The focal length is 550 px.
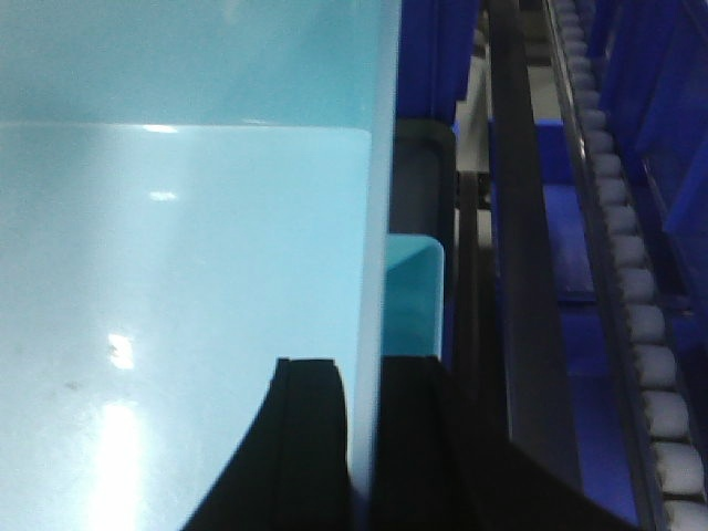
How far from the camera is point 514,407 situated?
35.4 centimetres

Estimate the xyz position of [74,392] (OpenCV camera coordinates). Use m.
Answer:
(-0.106, 0.054, 0.207)

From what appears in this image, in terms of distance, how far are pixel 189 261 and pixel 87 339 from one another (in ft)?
0.16

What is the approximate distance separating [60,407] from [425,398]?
0.17m

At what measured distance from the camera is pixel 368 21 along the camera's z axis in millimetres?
209

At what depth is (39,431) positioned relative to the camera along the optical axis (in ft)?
0.67

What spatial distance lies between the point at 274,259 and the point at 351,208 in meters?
0.04

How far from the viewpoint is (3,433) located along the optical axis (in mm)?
204

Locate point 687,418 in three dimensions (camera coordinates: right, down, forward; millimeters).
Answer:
(215, 110, 357)

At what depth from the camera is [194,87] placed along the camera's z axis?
9.25 inches

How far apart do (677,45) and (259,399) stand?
39.3 cm

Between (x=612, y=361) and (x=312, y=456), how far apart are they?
0.39m

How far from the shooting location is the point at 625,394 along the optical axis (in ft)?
1.26

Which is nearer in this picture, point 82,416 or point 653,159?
point 82,416

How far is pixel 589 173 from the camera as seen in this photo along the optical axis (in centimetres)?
50.9

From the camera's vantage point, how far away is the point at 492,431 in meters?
0.08

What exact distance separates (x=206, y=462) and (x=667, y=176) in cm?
41.6

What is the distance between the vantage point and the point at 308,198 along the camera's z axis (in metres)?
0.23

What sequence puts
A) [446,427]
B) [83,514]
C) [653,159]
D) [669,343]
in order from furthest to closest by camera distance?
[653,159]
[669,343]
[83,514]
[446,427]

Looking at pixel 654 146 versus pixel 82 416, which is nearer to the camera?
pixel 82 416

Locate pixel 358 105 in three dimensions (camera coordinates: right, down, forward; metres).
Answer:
(0.001, -0.063, 0.238)

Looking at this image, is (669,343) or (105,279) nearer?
(105,279)

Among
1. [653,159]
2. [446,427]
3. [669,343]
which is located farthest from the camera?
[653,159]
